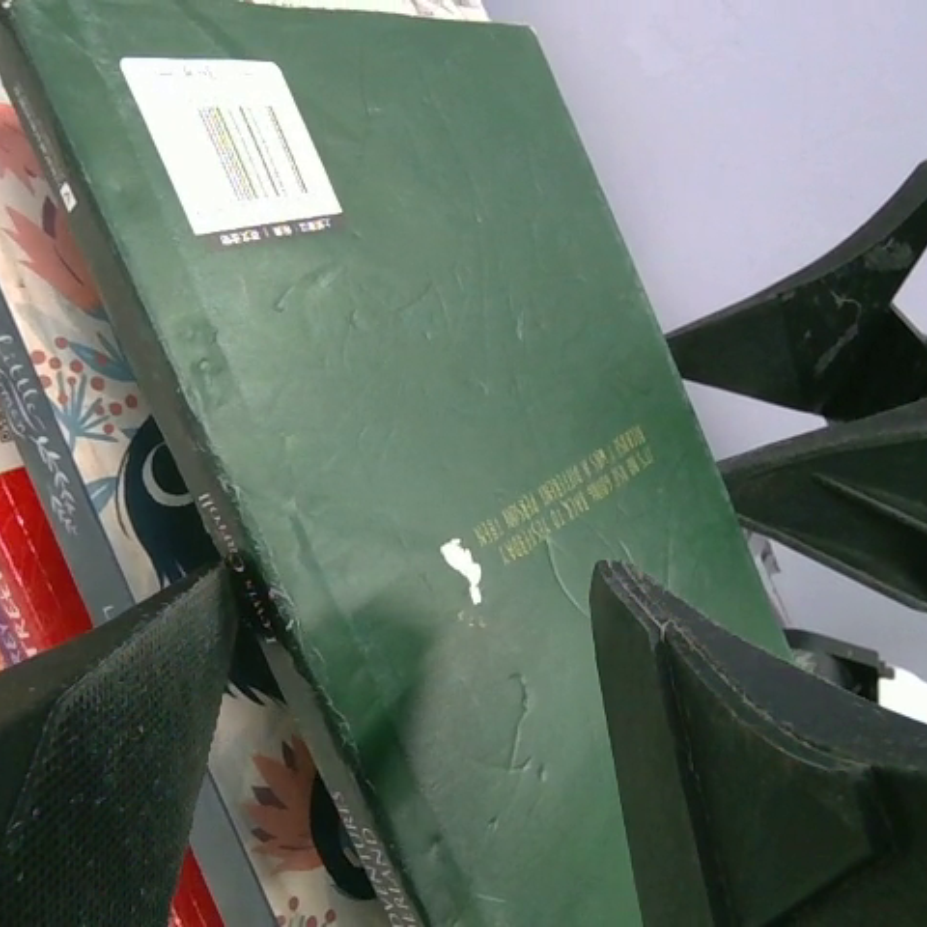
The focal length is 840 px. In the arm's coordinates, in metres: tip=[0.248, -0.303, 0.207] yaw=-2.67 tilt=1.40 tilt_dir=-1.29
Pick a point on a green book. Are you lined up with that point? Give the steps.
Green book: at (317, 168)
Where the gripper would land, going straight down: (388, 585)
Error right in the picture ≈ -0.028 m
Error up in the picture ≈ 0.078 m
Picture right, in the arm's axes = (cos(yaw), sin(yaw)) = (cos(-2.67), sin(-2.67)) = (-0.891, -0.454)
Picture up, in the arm's axes = (-sin(yaw), cos(yaw)) = (0.454, -0.891)
Move = error right × picture right + error up × picture up = -0.028 × (-0.891, -0.454) + 0.078 × (0.454, -0.891) = (0.060, -0.057) m
New position = tip + move = (0.248, -0.303) + (0.060, -0.057) = (0.308, -0.360) m
Length of the move = √(0.060² + (-0.057)²) = 0.083 m
Lined up (within 0.02 m)? 0.083 ≥ 0.02, so no
